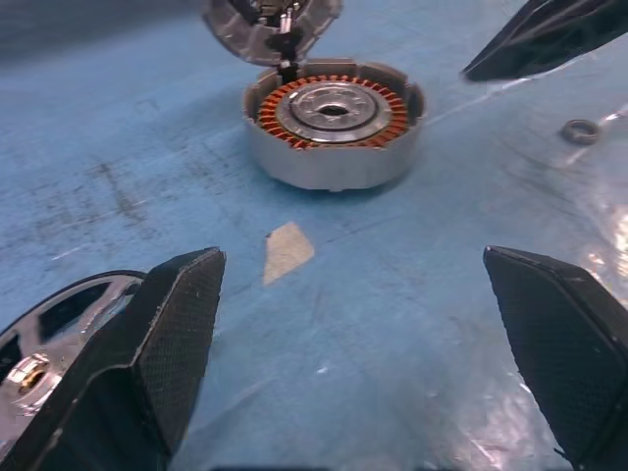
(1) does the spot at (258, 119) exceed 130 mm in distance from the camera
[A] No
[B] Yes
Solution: [B]
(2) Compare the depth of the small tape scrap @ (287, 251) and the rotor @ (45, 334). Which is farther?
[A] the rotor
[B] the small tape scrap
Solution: [B]
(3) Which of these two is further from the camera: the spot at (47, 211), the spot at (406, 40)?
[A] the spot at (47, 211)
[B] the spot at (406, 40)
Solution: [B]
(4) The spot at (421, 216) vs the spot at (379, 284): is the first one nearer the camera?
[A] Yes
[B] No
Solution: [B]
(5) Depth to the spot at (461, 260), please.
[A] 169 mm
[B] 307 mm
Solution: [A]
